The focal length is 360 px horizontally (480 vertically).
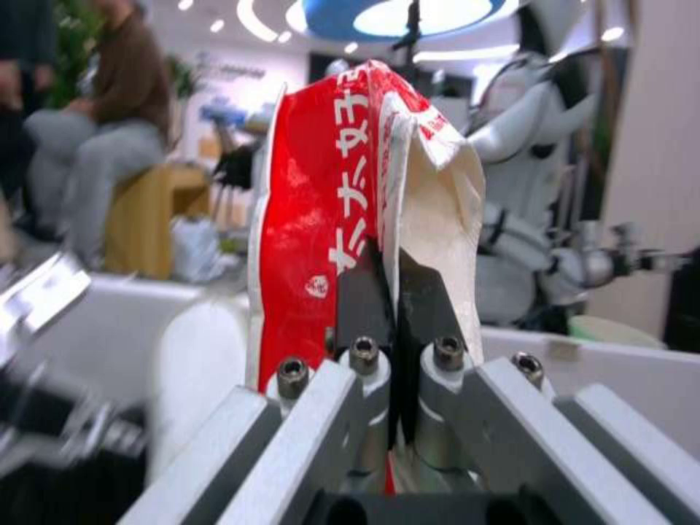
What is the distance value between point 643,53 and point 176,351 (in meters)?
2.00

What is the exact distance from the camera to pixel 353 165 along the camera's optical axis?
0.15 metres

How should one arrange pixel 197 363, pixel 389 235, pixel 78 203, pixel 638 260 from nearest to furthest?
1. pixel 389 235
2. pixel 197 363
3. pixel 638 260
4. pixel 78 203

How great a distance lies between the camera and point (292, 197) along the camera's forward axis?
153mm

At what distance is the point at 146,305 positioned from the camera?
17.59 inches

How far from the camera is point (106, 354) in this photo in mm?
455

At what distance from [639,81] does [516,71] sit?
980 millimetres

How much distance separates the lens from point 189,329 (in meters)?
0.28

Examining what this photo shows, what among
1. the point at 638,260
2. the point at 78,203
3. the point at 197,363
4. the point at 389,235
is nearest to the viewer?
the point at 389,235

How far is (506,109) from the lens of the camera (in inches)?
34.48

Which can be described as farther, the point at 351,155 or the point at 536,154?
the point at 536,154

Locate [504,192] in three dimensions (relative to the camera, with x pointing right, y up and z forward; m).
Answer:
(0.376, 0.124, 0.871)

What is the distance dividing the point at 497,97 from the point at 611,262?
1.433 feet

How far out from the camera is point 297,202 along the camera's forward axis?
5.99 inches

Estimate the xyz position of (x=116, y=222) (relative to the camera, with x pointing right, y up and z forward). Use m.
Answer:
(-0.945, 0.113, 1.421)

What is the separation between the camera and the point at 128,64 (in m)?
1.42

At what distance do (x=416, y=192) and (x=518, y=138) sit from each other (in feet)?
2.68

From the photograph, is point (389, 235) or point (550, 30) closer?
point (389, 235)

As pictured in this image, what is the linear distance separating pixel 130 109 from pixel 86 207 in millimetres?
350

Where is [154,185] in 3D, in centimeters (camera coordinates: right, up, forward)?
(-79.6, 22.5, 143.2)

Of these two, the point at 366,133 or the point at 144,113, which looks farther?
the point at 144,113

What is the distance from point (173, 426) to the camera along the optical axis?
9.70 inches

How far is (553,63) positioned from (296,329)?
98.7 centimetres
